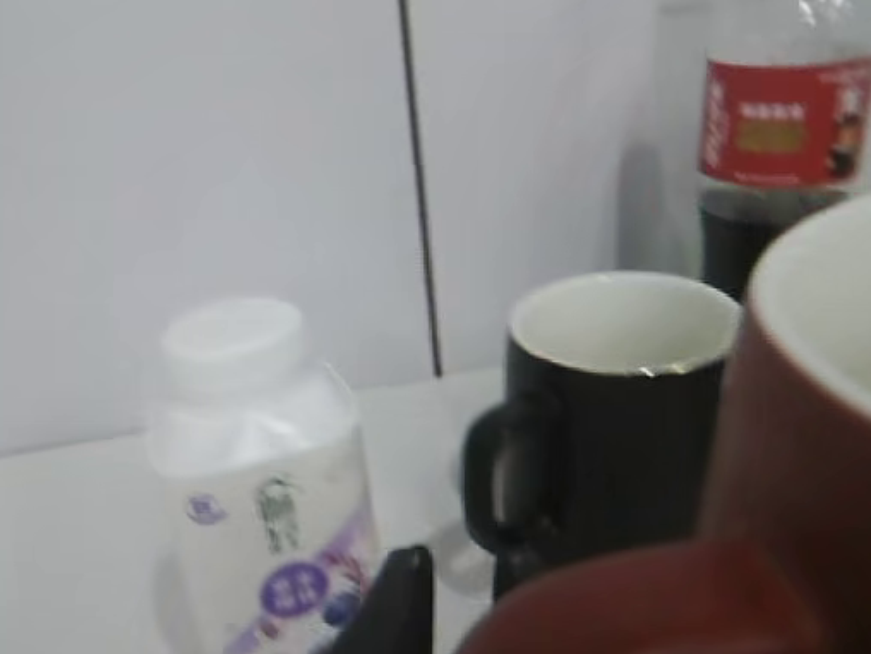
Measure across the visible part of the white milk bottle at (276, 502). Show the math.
Actual span ≈ 5.3 cm
Edges: (174, 529), (368, 479)
Span in pixels = √((368 − 174)² + (529 − 479)²) = 200 px
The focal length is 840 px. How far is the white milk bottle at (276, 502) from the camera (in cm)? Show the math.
Depth = focal length × actual span / span in pixels = 840 × 5.3 / 200 = 22.3 cm
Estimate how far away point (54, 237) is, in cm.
37.6
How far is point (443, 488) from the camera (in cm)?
35.8
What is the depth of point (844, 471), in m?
0.065
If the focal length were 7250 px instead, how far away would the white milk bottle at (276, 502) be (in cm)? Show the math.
Depth = focal length × actual span / span in pixels = 7250 × 5.3 / 200 = 192.1 cm
